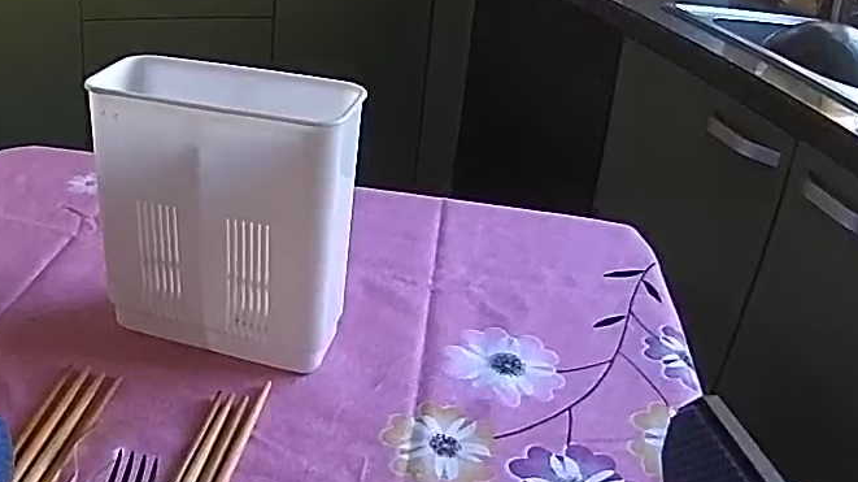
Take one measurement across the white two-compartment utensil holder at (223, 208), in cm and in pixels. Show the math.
Real span ≈ 16.4 cm
Edge pixels: (199, 347), (228, 64)
Apparent span = √((228 − 199)² + (347 − 64)²) = 284 px
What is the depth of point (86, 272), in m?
0.535
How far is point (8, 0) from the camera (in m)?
1.768
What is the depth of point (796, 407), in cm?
74.8
